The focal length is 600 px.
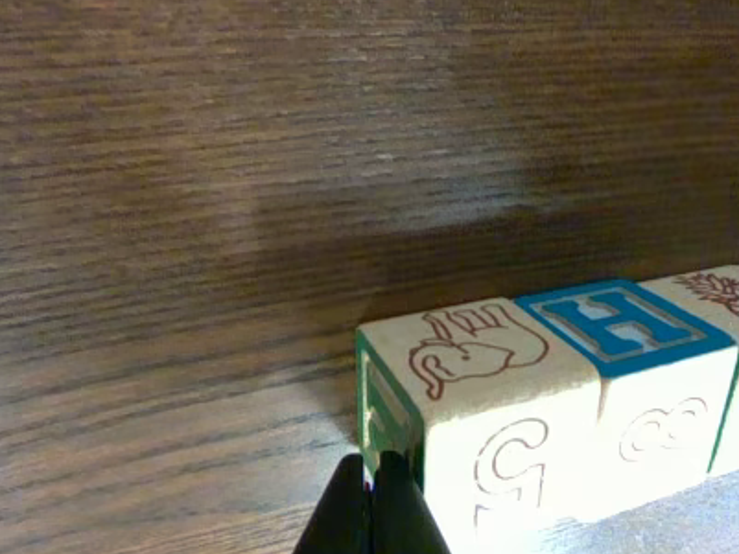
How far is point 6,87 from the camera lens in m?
0.078

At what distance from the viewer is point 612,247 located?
12.3 centimetres

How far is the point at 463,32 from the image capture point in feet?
0.313

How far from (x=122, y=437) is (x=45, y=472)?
0.013m

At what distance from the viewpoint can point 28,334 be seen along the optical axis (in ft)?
0.294

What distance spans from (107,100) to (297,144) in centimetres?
2.7

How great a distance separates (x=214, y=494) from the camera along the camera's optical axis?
11.2cm

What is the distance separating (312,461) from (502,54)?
82 millimetres

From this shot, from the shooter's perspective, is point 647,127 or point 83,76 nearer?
point 83,76

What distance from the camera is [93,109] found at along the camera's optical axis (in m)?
0.082

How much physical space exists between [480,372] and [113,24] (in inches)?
2.81

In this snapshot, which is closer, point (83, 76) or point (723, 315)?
point (83, 76)

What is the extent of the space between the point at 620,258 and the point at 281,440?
7.9cm

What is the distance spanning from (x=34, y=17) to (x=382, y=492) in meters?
0.075

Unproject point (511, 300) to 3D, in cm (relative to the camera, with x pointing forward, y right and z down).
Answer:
(11.7, 2.8, 0.5)

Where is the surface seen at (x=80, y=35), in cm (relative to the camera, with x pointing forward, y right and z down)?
(7.8, -3.8, -3.2)

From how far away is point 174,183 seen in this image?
89 millimetres

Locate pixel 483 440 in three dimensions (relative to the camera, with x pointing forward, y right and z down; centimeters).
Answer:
(8.7, 1.7, 2.4)

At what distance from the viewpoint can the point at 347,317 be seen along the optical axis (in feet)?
0.353

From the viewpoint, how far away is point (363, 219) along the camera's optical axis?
0.101 meters

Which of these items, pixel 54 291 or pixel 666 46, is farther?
pixel 666 46
